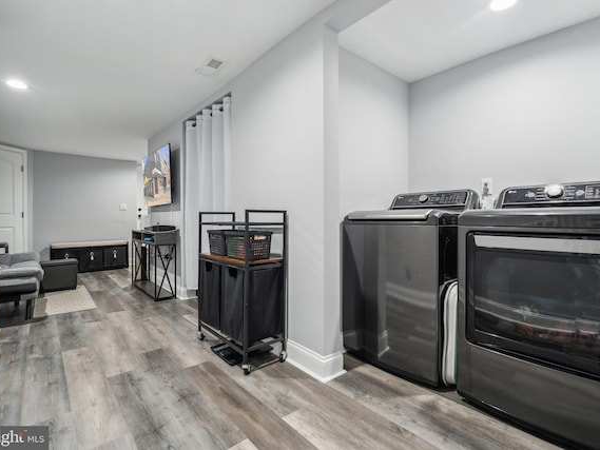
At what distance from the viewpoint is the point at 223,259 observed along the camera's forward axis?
7.40ft

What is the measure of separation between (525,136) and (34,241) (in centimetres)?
740

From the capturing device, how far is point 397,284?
1.88m

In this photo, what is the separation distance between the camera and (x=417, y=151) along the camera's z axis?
2.72 m

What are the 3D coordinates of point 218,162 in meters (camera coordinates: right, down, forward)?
(-0.82, -0.63, 3.21)

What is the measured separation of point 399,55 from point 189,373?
105 inches

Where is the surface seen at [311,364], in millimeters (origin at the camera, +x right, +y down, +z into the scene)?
(76, 879, 1978)

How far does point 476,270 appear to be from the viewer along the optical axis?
5.07 ft

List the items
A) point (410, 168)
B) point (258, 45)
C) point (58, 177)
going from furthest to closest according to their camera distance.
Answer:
point (58, 177), point (410, 168), point (258, 45)

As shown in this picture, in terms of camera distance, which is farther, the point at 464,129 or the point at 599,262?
the point at 464,129

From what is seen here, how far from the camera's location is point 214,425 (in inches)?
59.5

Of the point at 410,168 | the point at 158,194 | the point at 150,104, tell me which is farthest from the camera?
the point at 158,194

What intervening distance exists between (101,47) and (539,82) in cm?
309

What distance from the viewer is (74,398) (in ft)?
5.77

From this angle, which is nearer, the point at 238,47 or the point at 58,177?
the point at 238,47

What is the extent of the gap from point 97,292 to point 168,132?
2344 mm

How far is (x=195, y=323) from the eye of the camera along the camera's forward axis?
299 centimetres

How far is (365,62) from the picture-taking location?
2416mm

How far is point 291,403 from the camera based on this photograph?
1.67m

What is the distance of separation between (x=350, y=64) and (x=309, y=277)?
1586mm

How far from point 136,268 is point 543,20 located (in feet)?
17.5

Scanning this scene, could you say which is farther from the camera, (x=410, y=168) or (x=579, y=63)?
(x=410, y=168)

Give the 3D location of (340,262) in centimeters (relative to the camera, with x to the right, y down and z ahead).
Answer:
(29, 27, 223)
